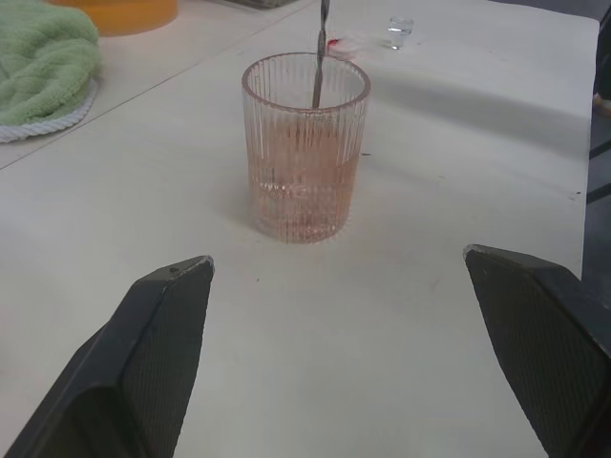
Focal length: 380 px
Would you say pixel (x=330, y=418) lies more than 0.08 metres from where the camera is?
Yes.
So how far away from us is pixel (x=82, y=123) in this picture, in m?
0.328 metres.
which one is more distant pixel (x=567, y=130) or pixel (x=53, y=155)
Pixel (x=567, y=130).
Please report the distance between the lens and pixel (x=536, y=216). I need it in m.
0.264 metres.
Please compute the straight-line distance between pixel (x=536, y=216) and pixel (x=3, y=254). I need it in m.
0.350 metres.
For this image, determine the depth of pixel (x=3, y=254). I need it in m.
0.227 metres.
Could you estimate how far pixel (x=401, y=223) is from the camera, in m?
0.255 metres.
